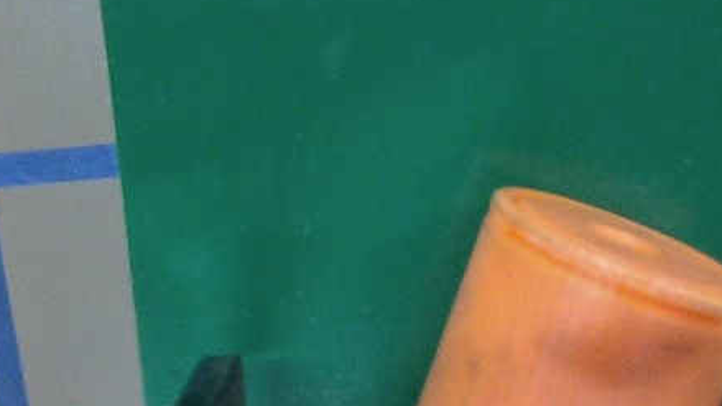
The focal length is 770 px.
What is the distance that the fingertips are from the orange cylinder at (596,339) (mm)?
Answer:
48 mm
